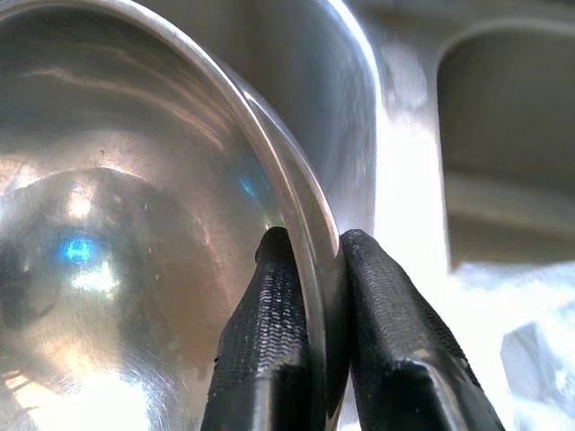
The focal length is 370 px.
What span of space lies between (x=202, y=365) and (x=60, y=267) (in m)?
0.064

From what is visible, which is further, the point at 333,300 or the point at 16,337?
the point at 16,337

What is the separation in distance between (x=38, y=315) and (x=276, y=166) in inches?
4.63

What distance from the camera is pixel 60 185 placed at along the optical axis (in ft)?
0.430

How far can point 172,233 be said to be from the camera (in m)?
0.119

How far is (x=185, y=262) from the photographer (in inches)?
4.60

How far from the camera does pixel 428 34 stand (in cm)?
22.4

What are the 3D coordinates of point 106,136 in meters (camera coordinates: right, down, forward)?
(-0.063, -0.025, 0.124)

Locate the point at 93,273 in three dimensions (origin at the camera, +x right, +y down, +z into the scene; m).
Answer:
(-0.068, 0.022, 0.126)

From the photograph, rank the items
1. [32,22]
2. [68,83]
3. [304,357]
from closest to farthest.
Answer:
[304,357], [32,22], [68,83]

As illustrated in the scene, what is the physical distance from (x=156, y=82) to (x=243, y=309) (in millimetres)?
74

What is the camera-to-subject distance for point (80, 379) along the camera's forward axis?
124mm

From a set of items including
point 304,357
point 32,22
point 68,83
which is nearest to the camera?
point 304,357

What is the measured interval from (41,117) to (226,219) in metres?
0.076

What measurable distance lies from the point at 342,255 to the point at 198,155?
0.058 m

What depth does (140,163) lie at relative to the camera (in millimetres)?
122

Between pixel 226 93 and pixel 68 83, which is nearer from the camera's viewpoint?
pixel 226 93

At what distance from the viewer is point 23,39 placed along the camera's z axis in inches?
4.02

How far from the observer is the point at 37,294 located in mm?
130

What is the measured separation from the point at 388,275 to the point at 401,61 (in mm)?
173

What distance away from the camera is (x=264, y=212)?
0.342ft

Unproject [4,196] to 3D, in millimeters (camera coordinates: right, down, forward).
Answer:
(-105, -5, 133)

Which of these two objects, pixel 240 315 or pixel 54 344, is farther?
pixel 54 344
